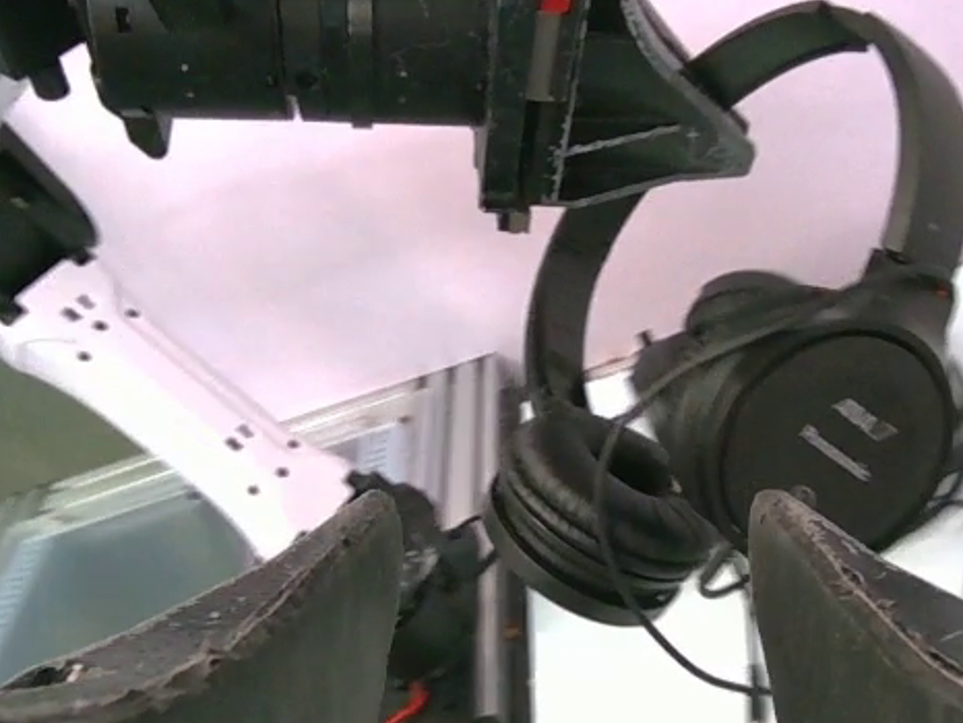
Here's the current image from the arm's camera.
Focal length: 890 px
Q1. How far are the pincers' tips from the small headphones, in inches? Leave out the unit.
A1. 3.0

